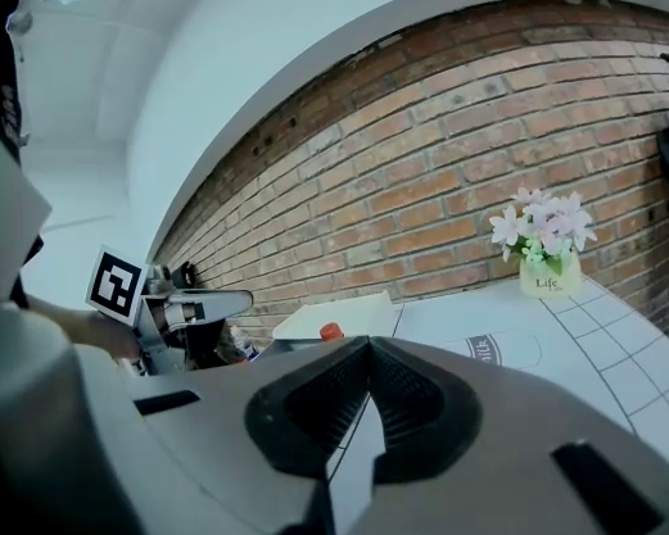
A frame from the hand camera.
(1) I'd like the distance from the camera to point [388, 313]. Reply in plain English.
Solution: Point [388, 313] sits about 0.401 m away.
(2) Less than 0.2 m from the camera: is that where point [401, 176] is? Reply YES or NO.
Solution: NO
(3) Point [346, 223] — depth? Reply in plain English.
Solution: The depth is 0.529 m.
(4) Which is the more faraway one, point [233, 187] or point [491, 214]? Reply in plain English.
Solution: Point [233, 187], by depth.
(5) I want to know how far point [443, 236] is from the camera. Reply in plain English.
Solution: About 0.407 m.
